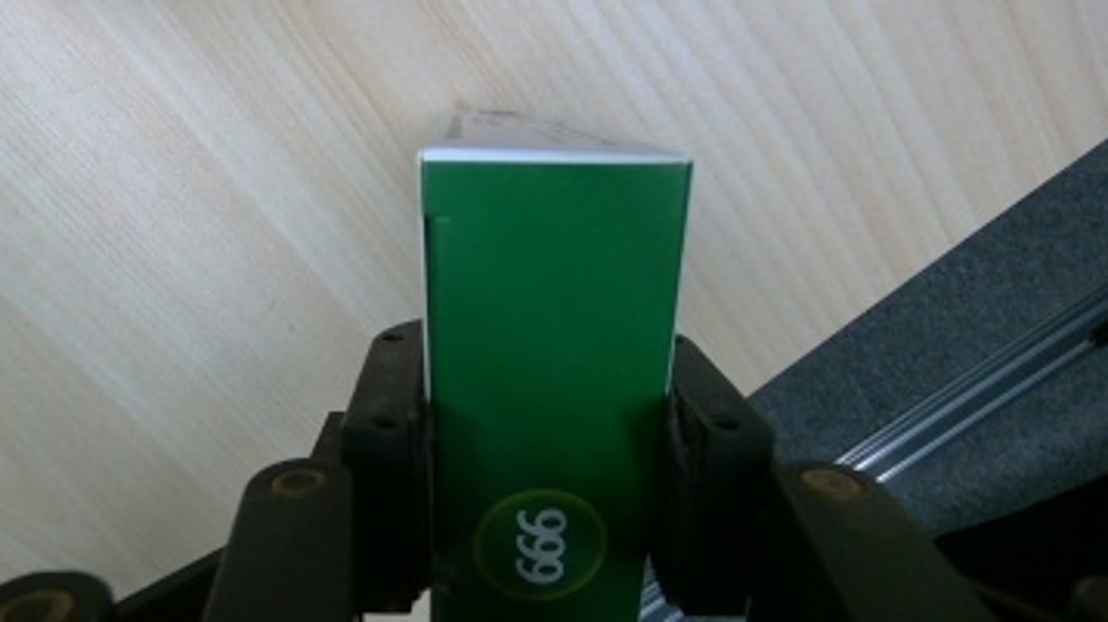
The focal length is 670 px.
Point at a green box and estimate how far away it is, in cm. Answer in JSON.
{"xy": [555, 202], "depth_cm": 7.3}
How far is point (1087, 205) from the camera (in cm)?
90.6
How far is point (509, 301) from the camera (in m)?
0.08
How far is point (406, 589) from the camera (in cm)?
8.2
